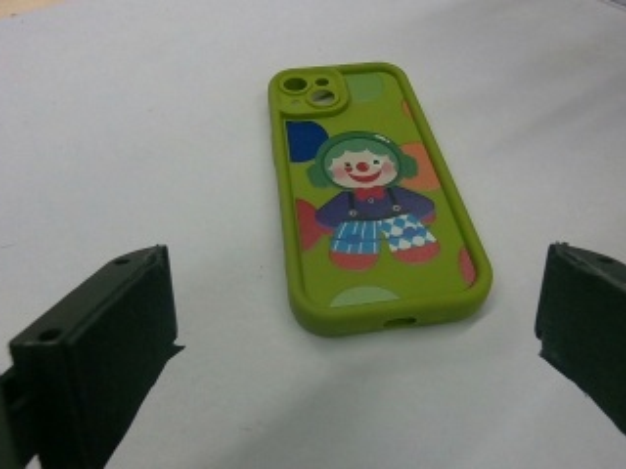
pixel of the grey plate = grey plate not visible
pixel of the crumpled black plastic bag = crumpled black plastic bag not found
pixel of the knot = knot not visible
